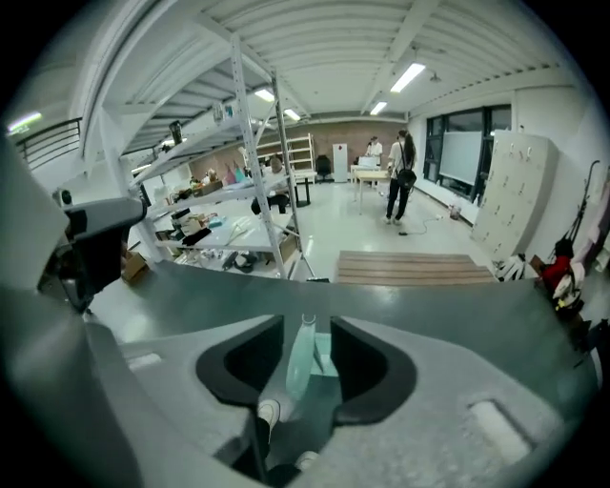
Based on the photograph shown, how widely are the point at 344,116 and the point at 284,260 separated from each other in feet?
18.805

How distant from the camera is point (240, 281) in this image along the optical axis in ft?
3.843

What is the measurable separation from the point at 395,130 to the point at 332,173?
311.3cm

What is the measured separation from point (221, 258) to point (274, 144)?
17.781ft

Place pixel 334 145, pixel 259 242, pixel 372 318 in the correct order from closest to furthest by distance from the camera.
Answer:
pixel 372 318, pixel 259 242, pixel 334 145

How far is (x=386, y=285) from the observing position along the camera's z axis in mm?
1202

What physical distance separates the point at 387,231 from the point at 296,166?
4860mm

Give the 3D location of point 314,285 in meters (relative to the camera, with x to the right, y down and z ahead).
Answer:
(0.057, 0.308, 1.072)

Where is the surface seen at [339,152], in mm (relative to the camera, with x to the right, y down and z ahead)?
(1276, -3530, 4945)

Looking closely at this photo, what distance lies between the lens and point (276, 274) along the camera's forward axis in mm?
1411

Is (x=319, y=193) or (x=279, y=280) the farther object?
(x=319, y=193)

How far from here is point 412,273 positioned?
127.4 cm

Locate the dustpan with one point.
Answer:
[307,357]

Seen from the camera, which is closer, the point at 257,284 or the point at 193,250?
the point at 257,284

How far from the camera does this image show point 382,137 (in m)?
4.450

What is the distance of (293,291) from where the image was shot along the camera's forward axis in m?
1.046

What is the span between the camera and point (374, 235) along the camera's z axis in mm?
2135

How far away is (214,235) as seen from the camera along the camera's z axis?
131.8 cm
